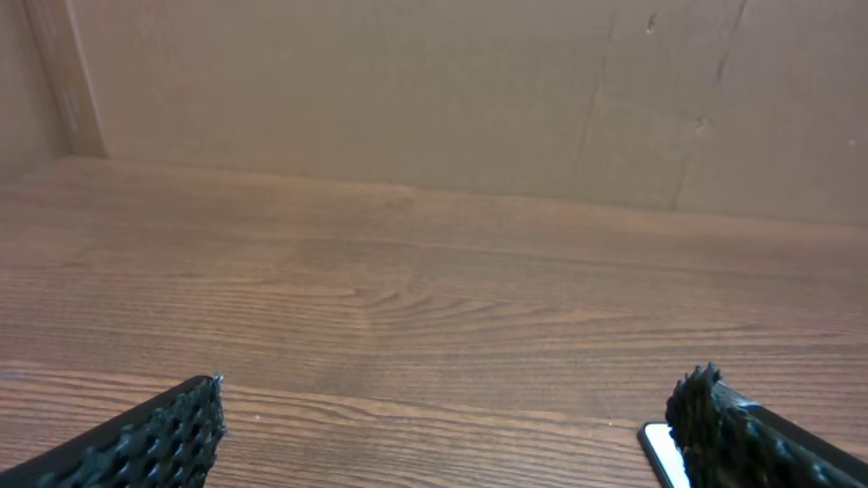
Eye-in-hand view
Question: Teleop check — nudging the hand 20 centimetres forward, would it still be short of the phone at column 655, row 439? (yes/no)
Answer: No

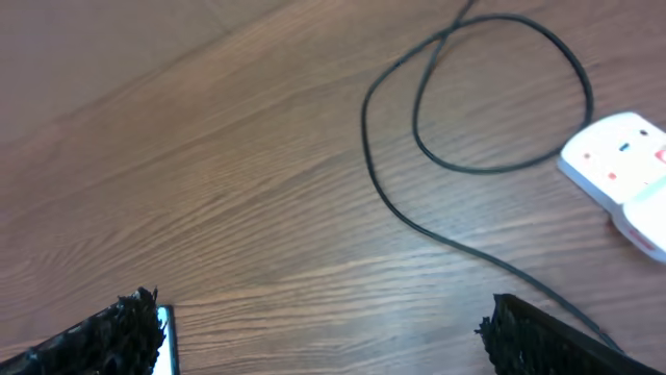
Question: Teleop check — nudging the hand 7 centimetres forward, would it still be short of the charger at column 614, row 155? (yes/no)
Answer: Yes

